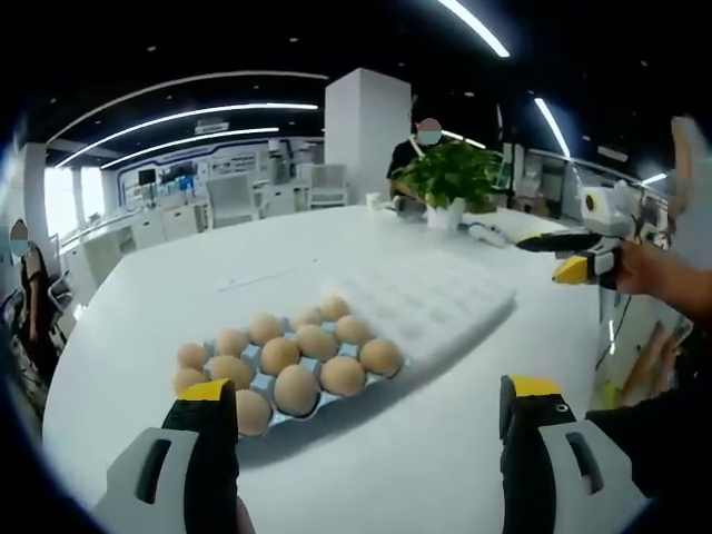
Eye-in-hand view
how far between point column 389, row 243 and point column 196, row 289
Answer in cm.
~52.1 cm

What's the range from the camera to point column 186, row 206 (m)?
1.882 m or so.

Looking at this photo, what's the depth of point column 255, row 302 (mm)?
Depth: 386 mm.

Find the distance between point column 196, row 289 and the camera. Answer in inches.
It's about 16.2 in away.

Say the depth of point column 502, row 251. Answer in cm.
63.4 cm, roughly.

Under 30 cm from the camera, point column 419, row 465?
Yes

